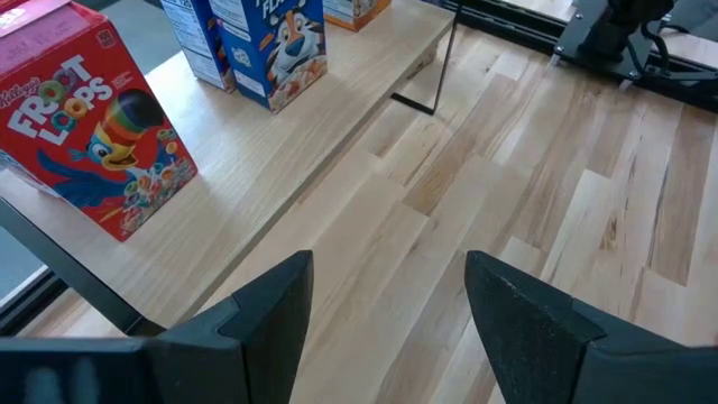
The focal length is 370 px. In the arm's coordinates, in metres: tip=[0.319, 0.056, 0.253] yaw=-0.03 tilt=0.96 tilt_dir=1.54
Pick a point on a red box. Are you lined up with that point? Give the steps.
Red box: at (97, 141)
Spot straight below the gripper: (373, 396)
Offset right in the image ~ -0.154 m
Offset up in the image ~ 0.092 m
Image right, in the arm's axes = (cos(yaw), sin(yaw)) = (cos(-0.03), sin(-0.03)) = (1.000, -0.030)
Image up, in the arm's axes = (-sin(yaw), cos(yaw)) = (0.030, 1.000)
Move = offset right * image right + offset up * image up = -0.154 * (1.000, -0.030) + 0.092 * (0.030, 1.000) = (-0.151, 0.097) m
Target = tip + move = (0.319, 0.056) + (-0.151, 0.097) = (0.168, 0.153) m
Distance to move = sqrt((-0.151)**2 + 0.097**2) = 0.179 m
Lined up (within 0.02 m)? 0.179 >= 0.02, so no
